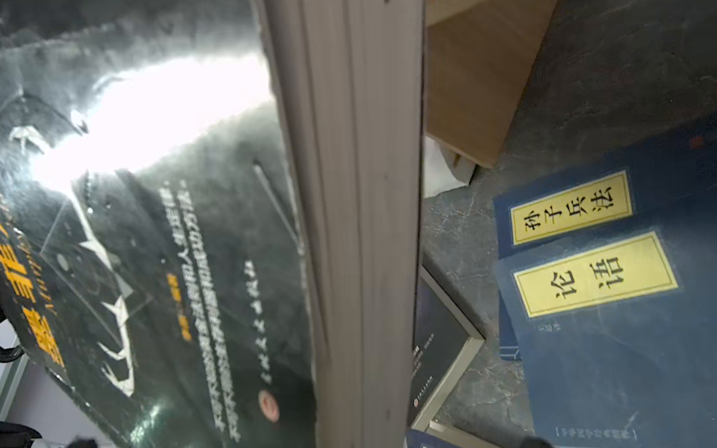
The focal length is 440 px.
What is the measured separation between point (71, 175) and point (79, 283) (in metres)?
0.044

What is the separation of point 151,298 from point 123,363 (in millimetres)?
43

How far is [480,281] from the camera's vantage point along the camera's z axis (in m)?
0.423

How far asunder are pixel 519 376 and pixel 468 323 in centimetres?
6.4

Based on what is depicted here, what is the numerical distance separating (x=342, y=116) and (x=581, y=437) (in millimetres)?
292

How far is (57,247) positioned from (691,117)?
37.1cm

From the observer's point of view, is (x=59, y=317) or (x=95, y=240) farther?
(x=59, y=317)

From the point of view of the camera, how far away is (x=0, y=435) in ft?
1.490

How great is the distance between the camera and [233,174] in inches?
3.02

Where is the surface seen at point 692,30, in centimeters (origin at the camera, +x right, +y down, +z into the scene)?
(23.1, -12.8, 33.5)

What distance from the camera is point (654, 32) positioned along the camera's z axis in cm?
36.0

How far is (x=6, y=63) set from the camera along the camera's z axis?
101mm

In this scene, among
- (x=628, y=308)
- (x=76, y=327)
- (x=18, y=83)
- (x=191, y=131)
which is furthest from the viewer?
(x=628, y=308)

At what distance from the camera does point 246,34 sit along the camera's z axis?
6.3 cm

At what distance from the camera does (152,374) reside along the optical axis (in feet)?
0.416

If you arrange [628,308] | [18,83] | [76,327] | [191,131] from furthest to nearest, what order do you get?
1. [628,308]
2. [76,327]
3. [18,83]
4. [191,131]

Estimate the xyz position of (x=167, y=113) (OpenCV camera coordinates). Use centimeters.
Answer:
(-3.6, -2.0, 7.8)

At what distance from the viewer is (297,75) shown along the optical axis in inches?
2.71

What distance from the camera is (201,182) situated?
8.2 centimetres

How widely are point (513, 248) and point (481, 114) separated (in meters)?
0.131

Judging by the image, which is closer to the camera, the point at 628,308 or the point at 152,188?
the point at 152,188

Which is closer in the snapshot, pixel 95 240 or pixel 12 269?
pixel 95 240

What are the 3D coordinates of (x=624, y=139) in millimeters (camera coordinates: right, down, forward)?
(194, -59, 351)
